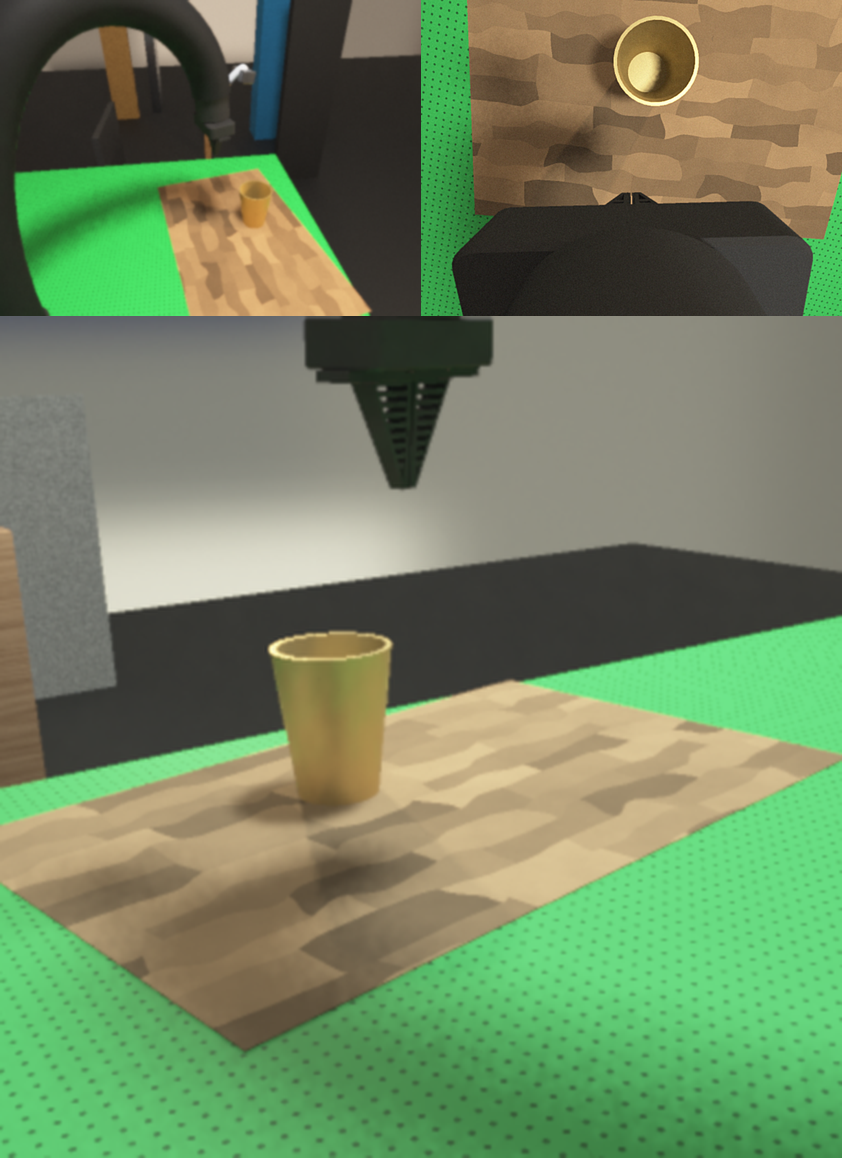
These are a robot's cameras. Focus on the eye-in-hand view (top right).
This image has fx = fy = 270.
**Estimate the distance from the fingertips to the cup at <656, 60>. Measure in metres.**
0.231 m, roughly.

